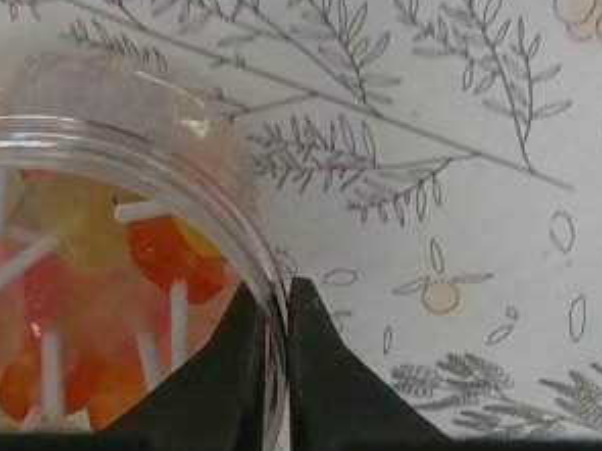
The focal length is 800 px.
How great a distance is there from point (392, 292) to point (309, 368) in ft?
0.345

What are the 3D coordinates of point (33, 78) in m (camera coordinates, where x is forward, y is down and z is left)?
(0.178, -0.033, 0.060)

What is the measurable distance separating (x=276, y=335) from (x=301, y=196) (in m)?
0.083

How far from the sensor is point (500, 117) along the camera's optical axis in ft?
0.599

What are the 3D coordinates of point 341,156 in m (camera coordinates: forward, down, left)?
(0.188, -0.016, -0.009)

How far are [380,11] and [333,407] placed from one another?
10.9cm

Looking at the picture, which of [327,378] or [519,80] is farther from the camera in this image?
[519,80]

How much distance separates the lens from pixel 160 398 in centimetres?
9.1

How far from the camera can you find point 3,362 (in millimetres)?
158

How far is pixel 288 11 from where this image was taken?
175 mm

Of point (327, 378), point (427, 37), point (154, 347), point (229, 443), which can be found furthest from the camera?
point (427, 37)

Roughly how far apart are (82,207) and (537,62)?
0.102 m

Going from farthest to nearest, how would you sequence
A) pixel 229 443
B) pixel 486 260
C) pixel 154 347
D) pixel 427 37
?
pixel 486 260
pixel 427 37
pixel 154 347
pixel 229 443

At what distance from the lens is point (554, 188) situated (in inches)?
7.44

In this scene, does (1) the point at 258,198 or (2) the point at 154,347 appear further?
(1) the point at 258,198

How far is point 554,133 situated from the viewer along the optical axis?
0.602ft

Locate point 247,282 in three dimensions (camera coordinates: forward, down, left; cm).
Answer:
(13.4, 0.9, 0.9)

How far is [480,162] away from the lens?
0.187 m

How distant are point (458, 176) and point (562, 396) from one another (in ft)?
0.228

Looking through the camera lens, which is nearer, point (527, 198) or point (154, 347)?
point (154, 347)

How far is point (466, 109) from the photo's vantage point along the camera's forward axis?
0.182 meters

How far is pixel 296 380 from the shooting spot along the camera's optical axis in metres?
0.099

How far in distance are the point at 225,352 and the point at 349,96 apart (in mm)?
91
